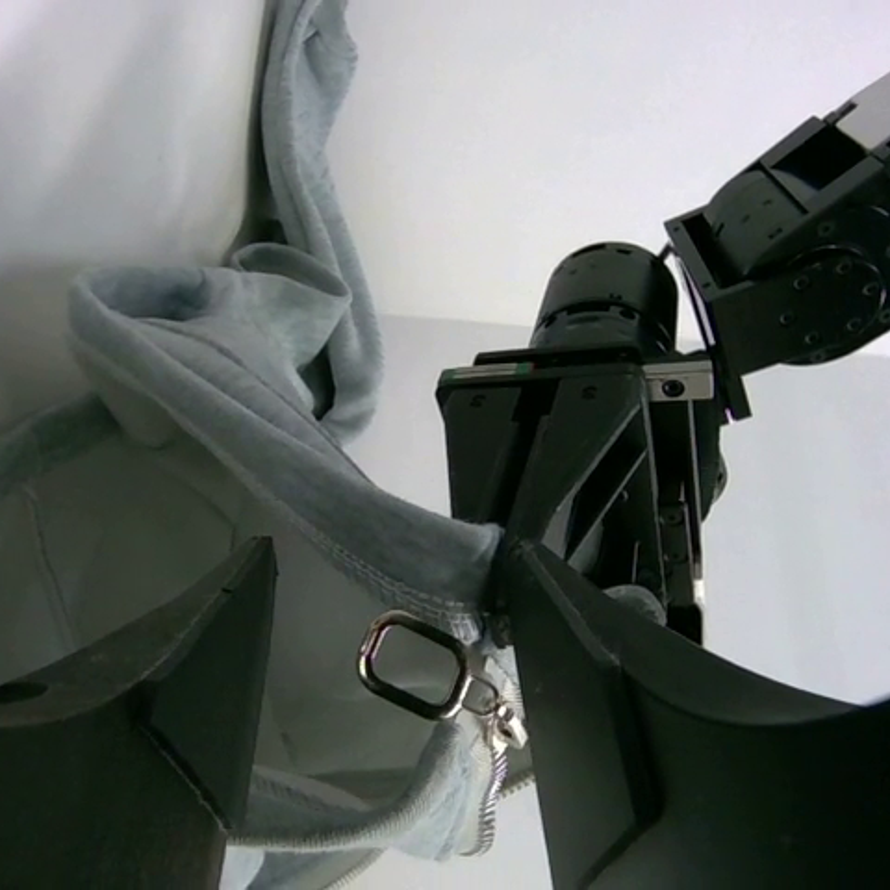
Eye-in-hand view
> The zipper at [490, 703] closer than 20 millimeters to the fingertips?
No.
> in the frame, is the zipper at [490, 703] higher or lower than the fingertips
Lower.
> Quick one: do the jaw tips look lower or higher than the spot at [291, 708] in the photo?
Higher.
